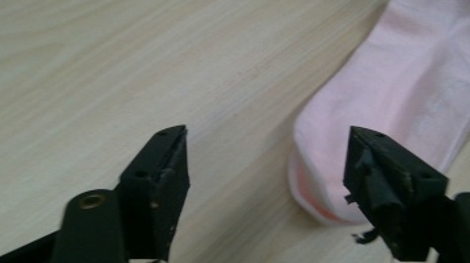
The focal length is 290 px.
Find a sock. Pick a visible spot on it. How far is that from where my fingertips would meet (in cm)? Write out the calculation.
Where the fingertips would meet: pixel (266, 151), depth ≈ 11.4 cm
Sock: pixel (436, 62), depth ≈ 17.6 cm
Ahead = object depth − fingertip depth = 17.6 − 11.4 = 6.2 cm
Right of the fingertips ≈ 11.0 cm
Down from the fingertips ≈ -5.0 cm
Distance = √(ahead² + right² + down²) = √(6.2² + 11.0² + (-5.0)²) = 13.6 cm
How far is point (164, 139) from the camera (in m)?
0.089
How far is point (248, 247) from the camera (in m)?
0.136
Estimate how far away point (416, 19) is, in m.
0.187
